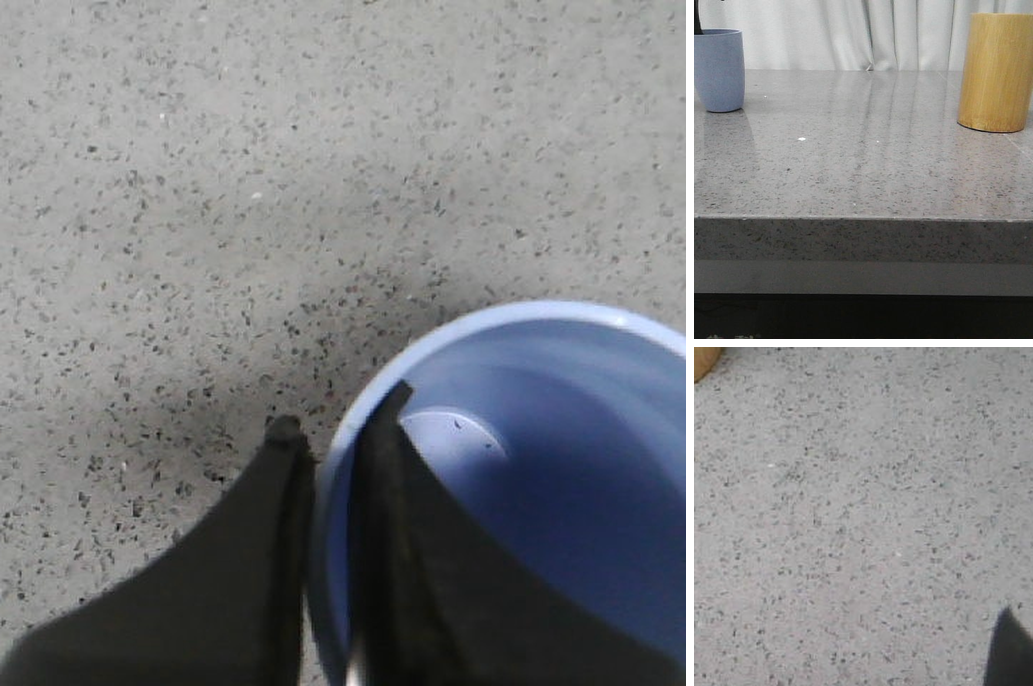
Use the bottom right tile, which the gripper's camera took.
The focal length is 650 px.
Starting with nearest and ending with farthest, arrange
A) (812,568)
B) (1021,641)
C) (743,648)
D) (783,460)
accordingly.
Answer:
(1021,641)
(743,648)
(812,568)
(783,460)

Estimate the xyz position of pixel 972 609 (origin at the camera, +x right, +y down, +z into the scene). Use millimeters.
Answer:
(45, 39, 283)

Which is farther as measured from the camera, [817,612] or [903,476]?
[903,476]

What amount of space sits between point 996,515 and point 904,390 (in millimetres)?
79

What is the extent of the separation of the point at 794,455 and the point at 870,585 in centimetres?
7.3

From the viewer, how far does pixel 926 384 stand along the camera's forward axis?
0.337 m

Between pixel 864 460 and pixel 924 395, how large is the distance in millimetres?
50

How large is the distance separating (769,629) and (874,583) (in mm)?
49

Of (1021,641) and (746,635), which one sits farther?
(746,635)

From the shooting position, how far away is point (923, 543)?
29.5cm

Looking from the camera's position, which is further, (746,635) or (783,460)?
(783,460)

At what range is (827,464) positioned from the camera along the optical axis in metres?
0.308

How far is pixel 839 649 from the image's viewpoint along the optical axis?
0.879ft

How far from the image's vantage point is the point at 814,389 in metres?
0.328

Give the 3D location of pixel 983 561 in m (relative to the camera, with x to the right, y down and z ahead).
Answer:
(0.051, 0.020, 0.294)

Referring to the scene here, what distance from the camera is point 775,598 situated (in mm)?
274

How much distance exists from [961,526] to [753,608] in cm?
10.0

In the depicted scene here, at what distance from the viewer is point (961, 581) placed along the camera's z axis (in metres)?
0.288

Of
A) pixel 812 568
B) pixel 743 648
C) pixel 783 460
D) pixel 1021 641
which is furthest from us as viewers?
pixel 783 460

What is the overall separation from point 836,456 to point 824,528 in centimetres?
3.9

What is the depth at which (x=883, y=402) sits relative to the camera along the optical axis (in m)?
0.328

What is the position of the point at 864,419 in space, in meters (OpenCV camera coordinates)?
(0.001, -0.048, 0.322)

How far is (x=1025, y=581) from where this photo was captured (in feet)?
0.958
